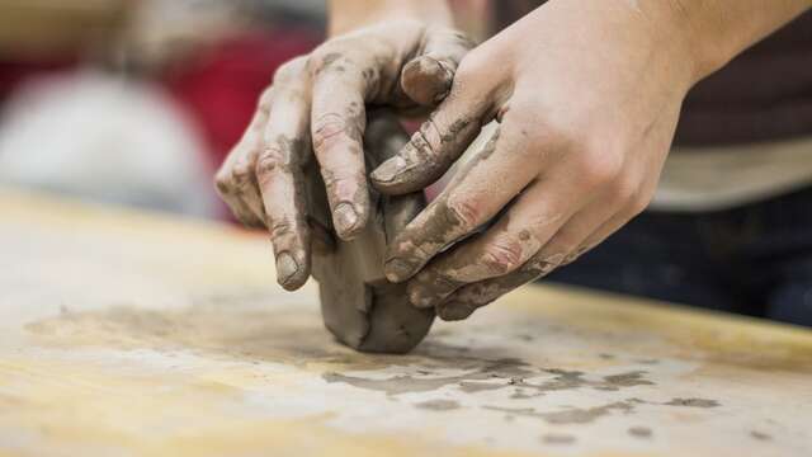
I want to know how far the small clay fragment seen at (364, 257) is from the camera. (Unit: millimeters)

Estimated at 629 millimeters.

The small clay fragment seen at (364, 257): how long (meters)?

It's 0.10 meters long.

